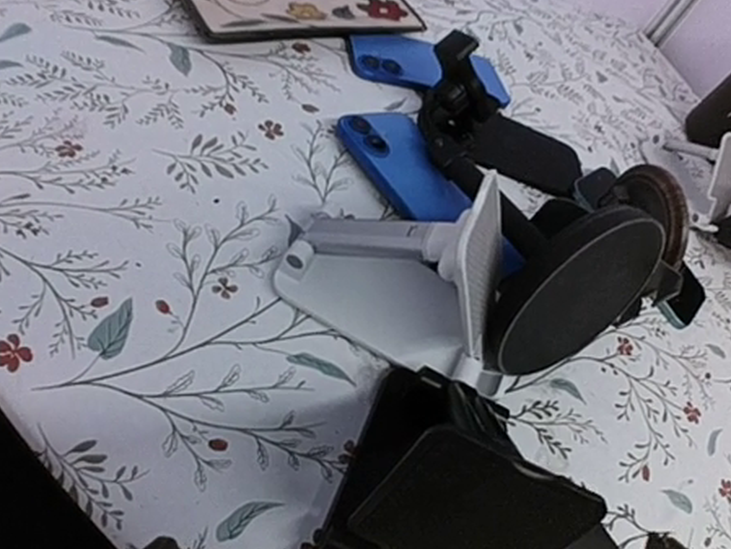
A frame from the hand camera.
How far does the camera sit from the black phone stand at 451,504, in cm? That's 17 centimetres.
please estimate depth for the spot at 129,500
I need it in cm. Somewhere near 20 centimetres.
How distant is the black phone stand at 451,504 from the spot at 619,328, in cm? It's about 25 centimetres.
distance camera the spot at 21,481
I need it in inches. Maybe 7 inches.
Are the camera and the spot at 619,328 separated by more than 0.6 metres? no
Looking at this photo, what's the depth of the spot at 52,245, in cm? Maybe 25 centimetres.
